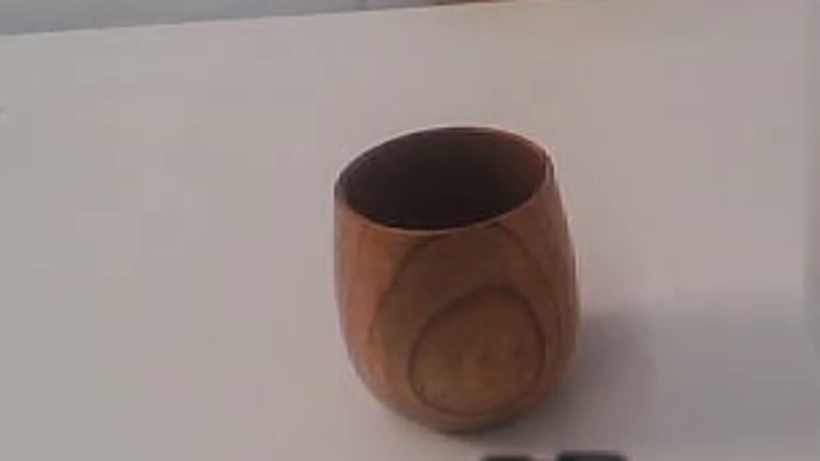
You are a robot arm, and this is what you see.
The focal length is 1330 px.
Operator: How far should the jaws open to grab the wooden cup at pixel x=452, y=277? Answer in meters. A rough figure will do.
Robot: 0.07m or so.
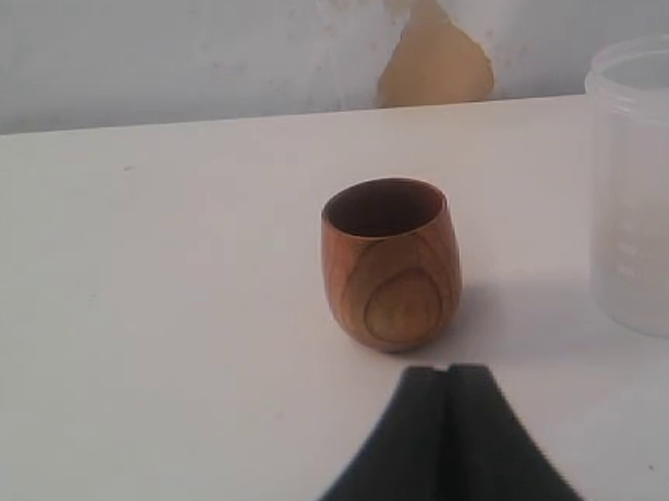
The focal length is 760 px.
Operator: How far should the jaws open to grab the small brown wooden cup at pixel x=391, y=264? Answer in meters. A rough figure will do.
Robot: 0.07m or so.
